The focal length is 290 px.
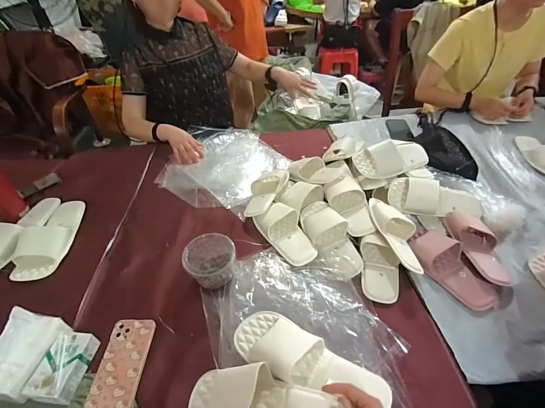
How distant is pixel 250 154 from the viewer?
39.63 inches

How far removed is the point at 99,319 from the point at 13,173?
3.115ft

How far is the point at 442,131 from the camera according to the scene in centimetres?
93.8

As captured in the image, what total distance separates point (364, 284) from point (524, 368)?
11.70 inches

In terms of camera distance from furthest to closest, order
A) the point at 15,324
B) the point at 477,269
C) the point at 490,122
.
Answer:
the point at 490,122, the point at 477,269, the point at 15,324

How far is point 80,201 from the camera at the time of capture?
842 millimetres

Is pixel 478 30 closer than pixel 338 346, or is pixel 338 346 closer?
pixel 338 346

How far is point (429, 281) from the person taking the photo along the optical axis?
2.037ft

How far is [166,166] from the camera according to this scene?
969 millimetres

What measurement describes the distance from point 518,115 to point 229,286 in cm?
115.4

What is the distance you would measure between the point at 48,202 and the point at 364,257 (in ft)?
2.930

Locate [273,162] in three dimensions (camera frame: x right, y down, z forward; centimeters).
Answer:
(0.4, -13.8, 97.0)

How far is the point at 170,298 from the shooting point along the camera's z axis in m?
0.639

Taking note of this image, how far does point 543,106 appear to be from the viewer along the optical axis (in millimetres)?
1089

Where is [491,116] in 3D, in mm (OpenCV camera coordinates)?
(809, -324, 1061)

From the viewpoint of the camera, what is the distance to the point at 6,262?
2.235 feet

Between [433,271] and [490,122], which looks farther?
[490,122]

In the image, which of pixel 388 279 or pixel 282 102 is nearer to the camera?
pixel 388 279

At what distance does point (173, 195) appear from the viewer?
2.844 feet

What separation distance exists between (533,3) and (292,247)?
3.572 ft

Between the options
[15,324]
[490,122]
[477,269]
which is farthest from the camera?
[490,122]

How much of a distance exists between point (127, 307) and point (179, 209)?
0.294 metres

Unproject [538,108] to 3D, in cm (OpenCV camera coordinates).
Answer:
(99.2, -35.6, 107.3)
